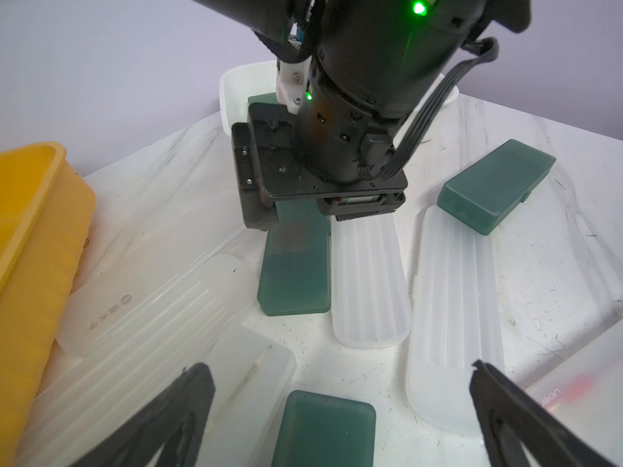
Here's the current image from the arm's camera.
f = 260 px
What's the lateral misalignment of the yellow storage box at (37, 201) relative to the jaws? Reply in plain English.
I'd say 0.276 m to the left.
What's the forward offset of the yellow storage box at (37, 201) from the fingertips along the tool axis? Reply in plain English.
0.157 m ahead.
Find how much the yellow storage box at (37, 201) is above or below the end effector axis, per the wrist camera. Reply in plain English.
Moving 0.004 m up aligns it.
